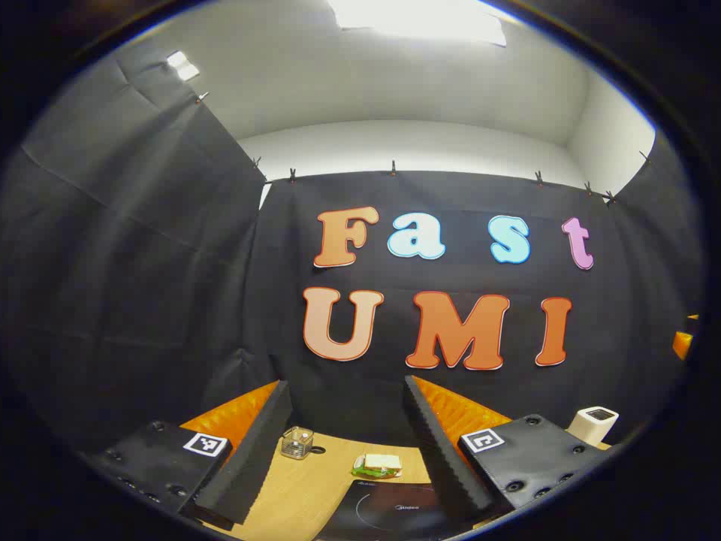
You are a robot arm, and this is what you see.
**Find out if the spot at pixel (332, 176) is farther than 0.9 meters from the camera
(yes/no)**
yes

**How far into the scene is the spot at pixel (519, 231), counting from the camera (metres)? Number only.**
0.867

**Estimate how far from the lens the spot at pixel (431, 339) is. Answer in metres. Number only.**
0.806

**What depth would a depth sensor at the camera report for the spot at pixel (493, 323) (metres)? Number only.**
0.773

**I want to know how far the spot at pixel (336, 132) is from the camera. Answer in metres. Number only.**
1.940

